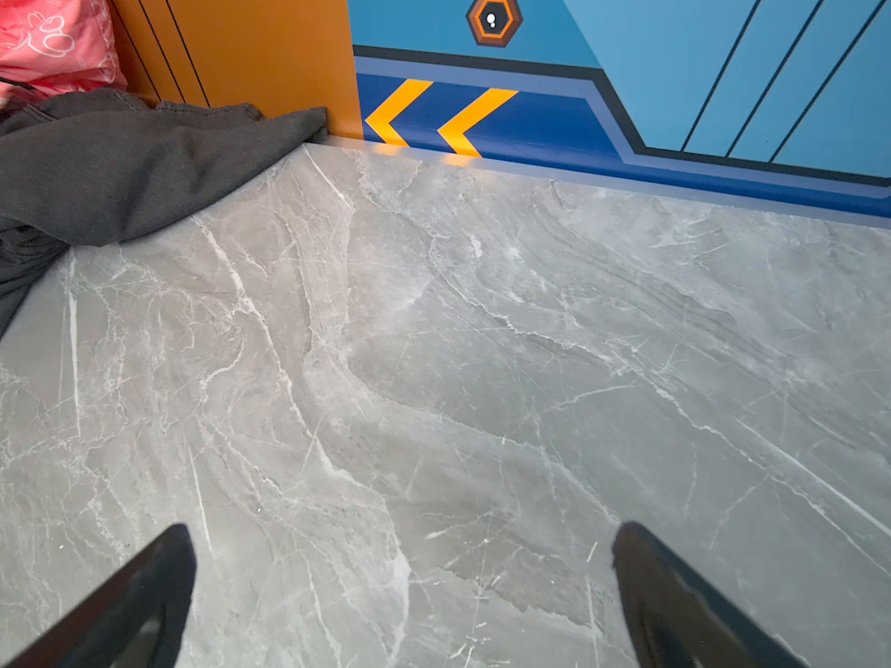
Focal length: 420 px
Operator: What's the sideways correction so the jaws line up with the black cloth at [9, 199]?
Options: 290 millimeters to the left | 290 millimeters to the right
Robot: 290 millimeters to the left
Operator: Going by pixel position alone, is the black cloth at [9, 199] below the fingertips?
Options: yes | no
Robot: no
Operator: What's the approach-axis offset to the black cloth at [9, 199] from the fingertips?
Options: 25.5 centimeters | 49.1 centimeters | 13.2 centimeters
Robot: 25.5 centimeters
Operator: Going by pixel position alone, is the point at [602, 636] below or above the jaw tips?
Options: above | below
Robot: below
